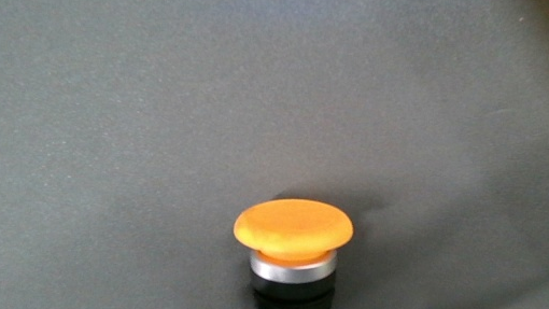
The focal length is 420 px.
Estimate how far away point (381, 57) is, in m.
0.142
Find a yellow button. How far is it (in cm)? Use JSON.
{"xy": [290, 229], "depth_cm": 13.6}
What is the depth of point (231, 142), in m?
0.151
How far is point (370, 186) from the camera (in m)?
0.155
